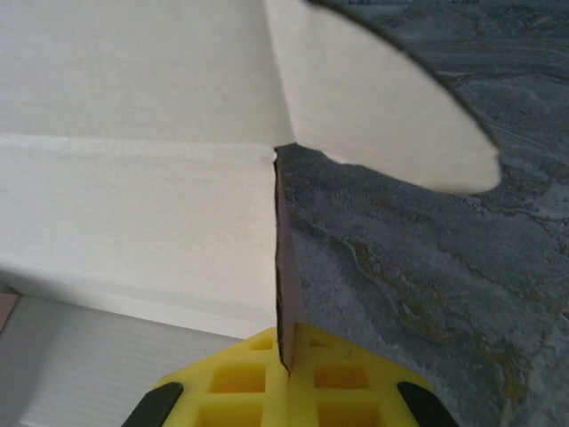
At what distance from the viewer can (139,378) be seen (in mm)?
186

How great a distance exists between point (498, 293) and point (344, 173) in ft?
0.422

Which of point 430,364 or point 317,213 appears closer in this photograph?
point 430,364

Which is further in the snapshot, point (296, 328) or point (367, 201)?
point (367, 201)

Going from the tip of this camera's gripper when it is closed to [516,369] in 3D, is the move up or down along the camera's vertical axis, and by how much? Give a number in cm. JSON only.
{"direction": "down", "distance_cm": 4.7}

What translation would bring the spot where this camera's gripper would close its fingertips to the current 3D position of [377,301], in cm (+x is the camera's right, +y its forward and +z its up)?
(5.5, 11.9, -1.8)

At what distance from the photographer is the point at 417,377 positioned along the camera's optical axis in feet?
0.215

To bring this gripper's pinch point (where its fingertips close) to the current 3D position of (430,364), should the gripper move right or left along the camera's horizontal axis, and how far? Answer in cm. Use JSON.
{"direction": "right", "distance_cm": 7.9}

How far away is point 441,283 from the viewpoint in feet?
0.694

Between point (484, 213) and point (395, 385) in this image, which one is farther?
point (484, 213)

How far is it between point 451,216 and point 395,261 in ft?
0.169

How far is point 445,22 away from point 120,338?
39.3 centimetres

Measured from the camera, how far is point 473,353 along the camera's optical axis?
0.189 metres

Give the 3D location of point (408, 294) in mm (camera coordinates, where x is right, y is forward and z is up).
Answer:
(75, 211, -49)

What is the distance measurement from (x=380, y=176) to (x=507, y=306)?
11.6cm

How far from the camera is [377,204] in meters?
0.247

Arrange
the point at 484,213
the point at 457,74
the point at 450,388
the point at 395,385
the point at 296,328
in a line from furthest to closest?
1. the point at 457,74
2. the point at 484,213
3. the point at 450,388
4. the point at 296,328
5. the point at 395,385

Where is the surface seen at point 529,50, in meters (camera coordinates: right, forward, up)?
(0.215, 0.303, 0.144)

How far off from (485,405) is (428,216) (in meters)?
0.113

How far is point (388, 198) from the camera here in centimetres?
24.8

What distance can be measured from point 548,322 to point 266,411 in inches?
7.99

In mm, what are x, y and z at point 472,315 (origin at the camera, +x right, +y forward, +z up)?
(108, 199, -59)

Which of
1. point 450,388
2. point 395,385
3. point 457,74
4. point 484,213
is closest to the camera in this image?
point 395,385

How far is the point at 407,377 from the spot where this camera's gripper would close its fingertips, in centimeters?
3.6

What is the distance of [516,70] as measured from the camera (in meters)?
0.293

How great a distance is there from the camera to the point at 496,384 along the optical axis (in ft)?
0.590

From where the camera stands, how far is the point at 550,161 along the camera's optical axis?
0.796ft
